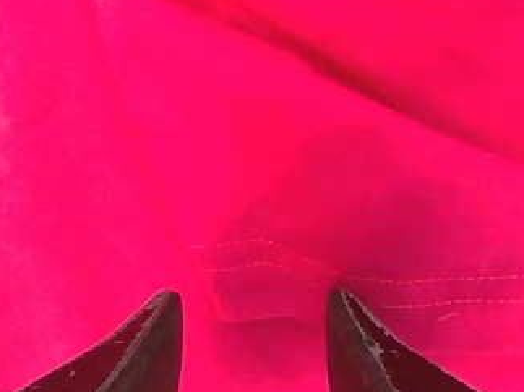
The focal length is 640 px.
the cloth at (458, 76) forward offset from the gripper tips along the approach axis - 4cm
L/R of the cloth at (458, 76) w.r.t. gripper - right
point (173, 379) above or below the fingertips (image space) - below
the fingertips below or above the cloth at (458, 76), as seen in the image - below
